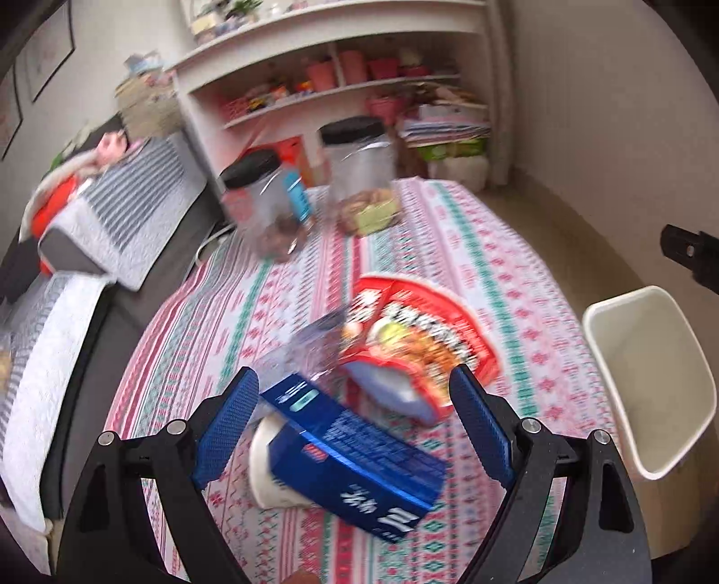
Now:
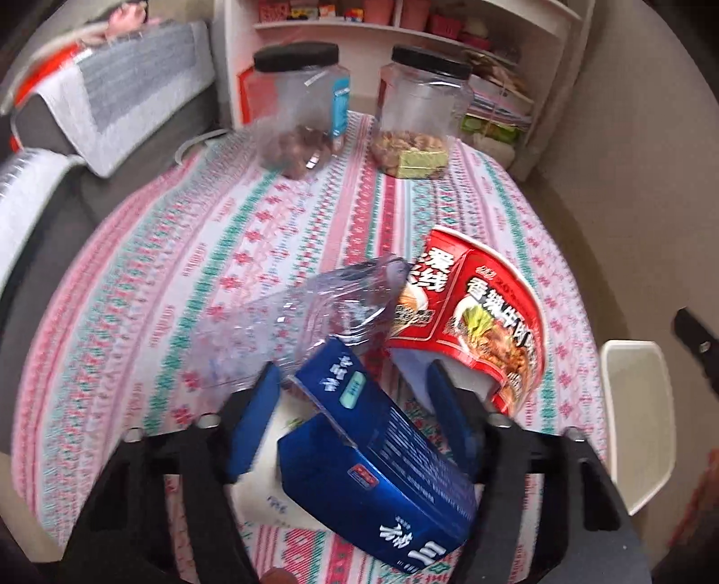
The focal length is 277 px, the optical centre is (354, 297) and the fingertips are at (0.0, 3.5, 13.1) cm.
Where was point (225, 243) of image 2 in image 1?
[240, 325]
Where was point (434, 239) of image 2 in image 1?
[362, 284]
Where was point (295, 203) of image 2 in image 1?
[286, 282]
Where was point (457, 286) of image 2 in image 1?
[378, 312]
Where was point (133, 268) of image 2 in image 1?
[176, 357]
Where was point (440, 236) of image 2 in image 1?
[365, 281]
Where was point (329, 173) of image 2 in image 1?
[309, 250]
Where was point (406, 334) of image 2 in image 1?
[343, 355]
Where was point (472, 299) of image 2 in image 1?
[387, 318]
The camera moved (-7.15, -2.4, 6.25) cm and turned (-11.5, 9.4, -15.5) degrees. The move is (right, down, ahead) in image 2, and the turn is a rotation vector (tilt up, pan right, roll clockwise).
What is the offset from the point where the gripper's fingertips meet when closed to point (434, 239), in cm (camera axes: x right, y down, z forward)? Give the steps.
Match in image 1: (362, 284)
Lens distortion: small
With the camera's turn undone = (362, 284) rotated by (11.5, -9.4, 15.5) degrees = (327, 224)
Shift in x = 327 - 434 = -107 px
Pixels from centre = 327 - 354 = -27 px
Depth = (focal length × move right - pixels from centre × move ahead) / shift = (277 × (-7.15) - (-27) × 6.25) / (-107) = (-1980.55 - (-168.75)) / (-107) = -1811.8 / (-107) = 16.9 cm
Right of the camera ≈ 5.1 cm
Down from the camera ≈ -3.7 cm
Offset = (right, down, depth) - fingertips = (5.1, -3.7, 16.9) - (0.0, 3.5, 13.1) = (5.1, -7.2, 3.8) cm
If I closed now, would that point be between the fingertips? no
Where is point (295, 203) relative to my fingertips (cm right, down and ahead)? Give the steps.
Match in image 1: (286, 282)
Lens distortion: small
With the camera's turn undone = (286, 282) rotated by (11.5, -9.4, 15.5) degrees = (247, 197)
Shift in x = 247 - 295 = -48 px
Pixels from centre = 247 - 354 = -107 px
Depth = (focal length × move right - pixels from centre × move ahead) / shift = (277 × (-7.15) - (-107) × 6.25) / (-48) = (-1980.55 - (-668.75)) / (-48) = -1311.8 / (-48) = 27.3 cm
Right of the camera ≈ -6.1 cm
Down from the camera ≈ -9.8 cm
Offset = (right, down, depth) - fingertips = (-6.1, -9.8, 27.3) - (0.0, 3.5, 13.1) = (-6.1, -13.3, 14.2) cm
If I closed now, would that point be between the fingertips? no
